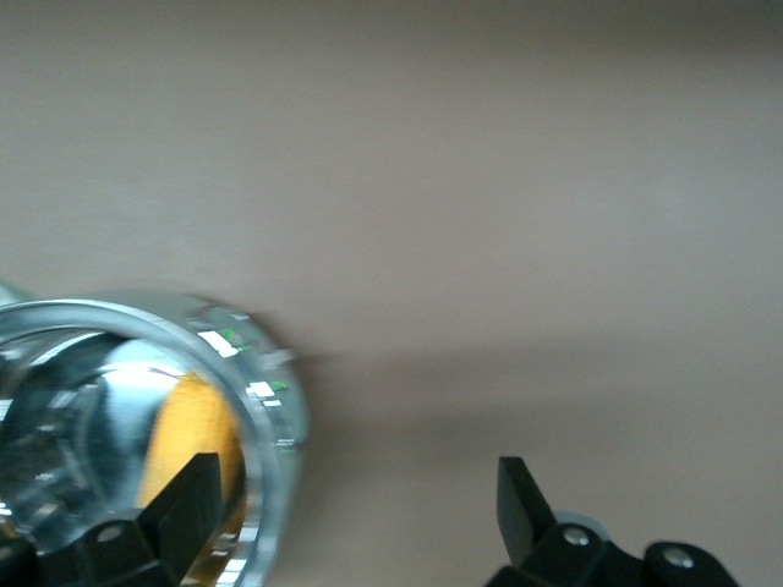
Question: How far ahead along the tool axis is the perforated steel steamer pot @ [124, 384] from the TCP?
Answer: 204 mm

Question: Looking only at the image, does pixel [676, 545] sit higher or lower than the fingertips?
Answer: lower

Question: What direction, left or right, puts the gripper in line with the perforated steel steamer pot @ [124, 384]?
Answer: left

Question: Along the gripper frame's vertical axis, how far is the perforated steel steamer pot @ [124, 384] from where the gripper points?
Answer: down: 34 mm

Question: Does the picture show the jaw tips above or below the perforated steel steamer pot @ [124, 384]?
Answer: below

